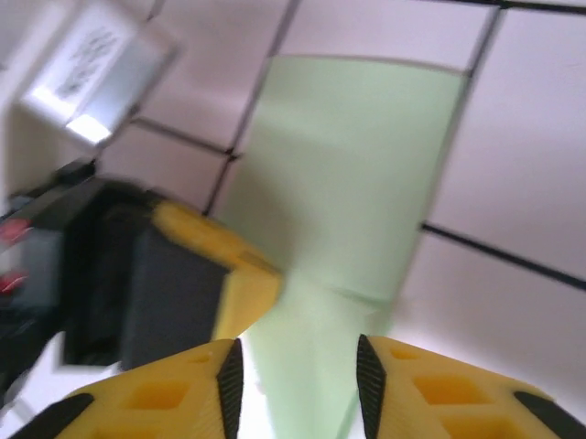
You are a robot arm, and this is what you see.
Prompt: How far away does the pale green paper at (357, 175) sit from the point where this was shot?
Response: 16.6 centimetres

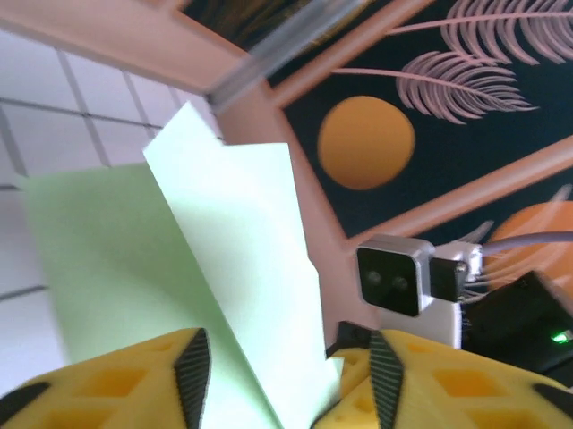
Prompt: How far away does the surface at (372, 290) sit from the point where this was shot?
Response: 22.4 centimetres

